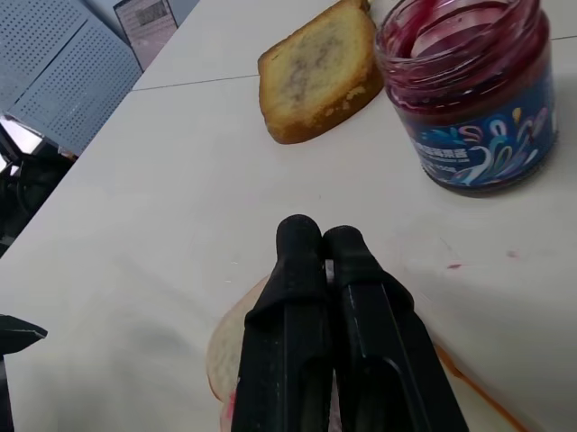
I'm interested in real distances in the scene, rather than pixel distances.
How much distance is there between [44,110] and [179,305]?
1359 millimetres

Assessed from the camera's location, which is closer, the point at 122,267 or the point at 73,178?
the point at 122,267

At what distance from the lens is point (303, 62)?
28.8 cm

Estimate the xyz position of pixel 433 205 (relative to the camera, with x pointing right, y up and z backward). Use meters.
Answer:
(0.074, 0.006, -0.176)

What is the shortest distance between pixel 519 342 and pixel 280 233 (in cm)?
10.4

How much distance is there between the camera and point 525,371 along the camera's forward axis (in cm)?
12.3

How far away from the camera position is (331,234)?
0.090 meters

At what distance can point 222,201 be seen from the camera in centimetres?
28.4

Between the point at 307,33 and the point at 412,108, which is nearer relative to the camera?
the point at 412,108

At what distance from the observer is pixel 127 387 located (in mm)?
235

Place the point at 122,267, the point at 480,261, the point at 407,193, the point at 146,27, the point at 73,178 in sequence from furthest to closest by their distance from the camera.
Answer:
1. the point at 146,27
2. the point at 73,178
3. the point at 122,267
4. the point at 407,193
5. the point at 480,261

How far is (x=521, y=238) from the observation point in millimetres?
145

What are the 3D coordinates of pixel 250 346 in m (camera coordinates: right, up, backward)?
(-0.006, -0.024, -0.065)

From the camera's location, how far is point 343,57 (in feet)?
0.846

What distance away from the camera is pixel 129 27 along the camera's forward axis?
3.400ft

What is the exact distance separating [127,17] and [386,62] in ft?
3.750

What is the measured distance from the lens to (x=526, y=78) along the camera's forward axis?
116mm

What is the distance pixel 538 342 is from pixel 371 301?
0.097 metres

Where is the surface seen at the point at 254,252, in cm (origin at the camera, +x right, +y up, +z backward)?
(-1.9, -2.3, -23.2)

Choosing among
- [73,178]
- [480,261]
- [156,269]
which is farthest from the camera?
[73,178]

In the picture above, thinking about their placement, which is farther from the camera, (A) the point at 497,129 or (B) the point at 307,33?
(B) the point at 307,33

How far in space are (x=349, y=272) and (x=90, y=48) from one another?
5.088ft

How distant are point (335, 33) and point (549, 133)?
19.3 centimetres
